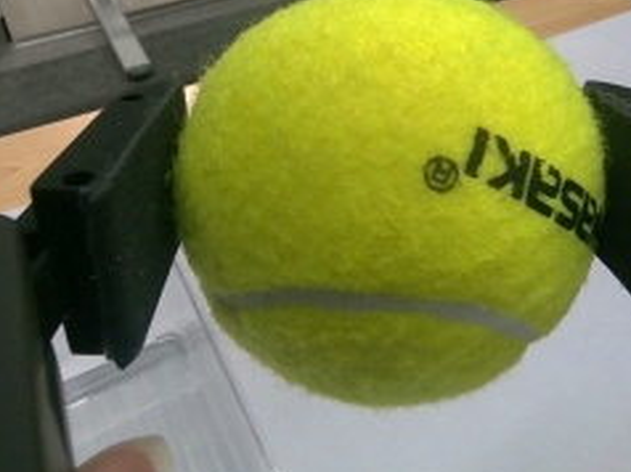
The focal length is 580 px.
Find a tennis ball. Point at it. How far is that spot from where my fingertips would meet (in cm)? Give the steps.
Where the fingertips would meet: at (370, 145), depth ≈ 10.8 cm
Tennis ball: at (388, 165), depth ≈ 7.8 cm
Forward = object depth - fingertip depth = 7.8 - 10.8 = -3.0 cm
Right of the fingertips ≈ 0.1 cm
Down from the fingertips ≈ 0.4 cm
Total distance = √(forward² + right² + down²) = √((-3.0)² + 0.1² + 0.4²) = 3.0 cm
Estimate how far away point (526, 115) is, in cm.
8.3
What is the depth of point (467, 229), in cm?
7.9
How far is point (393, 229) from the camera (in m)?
0.078
